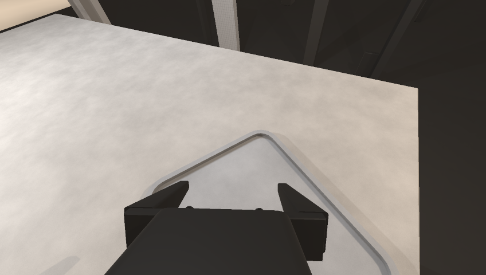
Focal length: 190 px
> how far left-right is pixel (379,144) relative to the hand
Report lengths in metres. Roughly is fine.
Looks like 0.23 m to the right.
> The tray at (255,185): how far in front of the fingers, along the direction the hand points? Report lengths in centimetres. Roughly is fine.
Around 11 cm to go.
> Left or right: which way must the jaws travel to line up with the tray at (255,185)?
Going by the photo, right.
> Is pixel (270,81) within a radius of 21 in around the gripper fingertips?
yep
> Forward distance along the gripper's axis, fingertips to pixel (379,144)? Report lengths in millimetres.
154 mm.
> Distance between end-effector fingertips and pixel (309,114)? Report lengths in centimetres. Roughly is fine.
Distance is 25 cm.
